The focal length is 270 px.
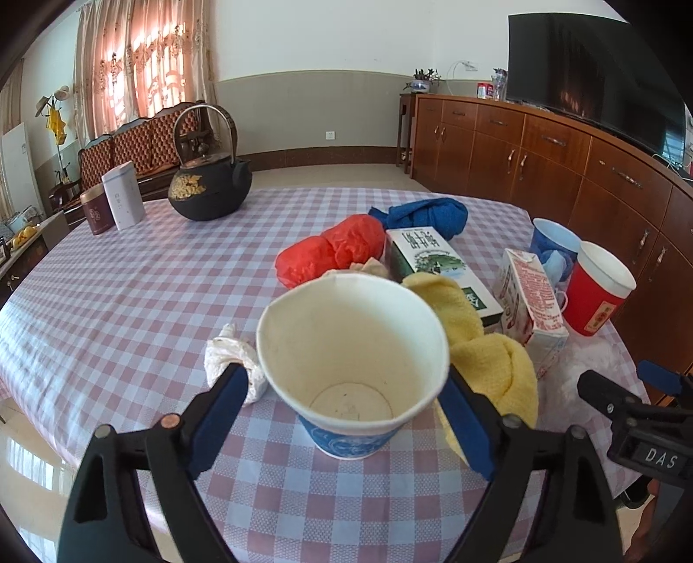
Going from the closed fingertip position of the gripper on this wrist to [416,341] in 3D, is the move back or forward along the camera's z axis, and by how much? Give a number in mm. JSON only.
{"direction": "back", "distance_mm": 23}

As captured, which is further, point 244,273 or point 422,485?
point 244,273

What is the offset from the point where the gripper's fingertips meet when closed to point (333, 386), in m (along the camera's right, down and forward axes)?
(-0.003, 0.018, 0.016)

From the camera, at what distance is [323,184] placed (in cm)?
190.3

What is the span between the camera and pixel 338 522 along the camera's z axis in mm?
100

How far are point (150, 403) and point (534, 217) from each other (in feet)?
4.389

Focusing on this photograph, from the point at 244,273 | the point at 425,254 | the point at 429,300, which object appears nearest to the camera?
the point at 429,300

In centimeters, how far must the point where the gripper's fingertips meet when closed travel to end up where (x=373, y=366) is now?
2.0

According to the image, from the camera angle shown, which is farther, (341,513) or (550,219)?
(550,219)

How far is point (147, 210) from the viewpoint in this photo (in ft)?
1.495

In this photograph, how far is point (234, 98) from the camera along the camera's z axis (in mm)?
1788

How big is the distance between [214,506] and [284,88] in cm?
266.2

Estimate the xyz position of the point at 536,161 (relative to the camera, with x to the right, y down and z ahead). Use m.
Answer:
(0.862, -0.583, 0.801)

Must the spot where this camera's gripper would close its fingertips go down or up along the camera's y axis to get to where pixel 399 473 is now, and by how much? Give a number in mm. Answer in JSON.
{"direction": "down", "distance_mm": 66}

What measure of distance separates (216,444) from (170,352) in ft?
0.504

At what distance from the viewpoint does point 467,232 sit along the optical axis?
33.6 cm

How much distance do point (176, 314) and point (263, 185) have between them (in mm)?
1972

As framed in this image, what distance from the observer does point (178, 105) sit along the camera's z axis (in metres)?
1.620

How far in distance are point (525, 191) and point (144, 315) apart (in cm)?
136.7

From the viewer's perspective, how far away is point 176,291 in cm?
24.8

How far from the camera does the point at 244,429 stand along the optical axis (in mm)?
143

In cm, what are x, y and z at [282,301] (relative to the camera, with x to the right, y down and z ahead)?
(-2.4, 0.3, 11.0)

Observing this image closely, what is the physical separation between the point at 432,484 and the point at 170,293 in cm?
29.0

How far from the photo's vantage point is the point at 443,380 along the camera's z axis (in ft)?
0.257

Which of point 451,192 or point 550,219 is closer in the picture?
point 550,219

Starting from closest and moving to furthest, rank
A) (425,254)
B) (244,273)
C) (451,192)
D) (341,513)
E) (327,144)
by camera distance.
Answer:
(341,513) → (425,254) → (244,273) → (451,192) → (327,144)

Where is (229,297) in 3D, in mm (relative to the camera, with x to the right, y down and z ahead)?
(-105, 3, 240)
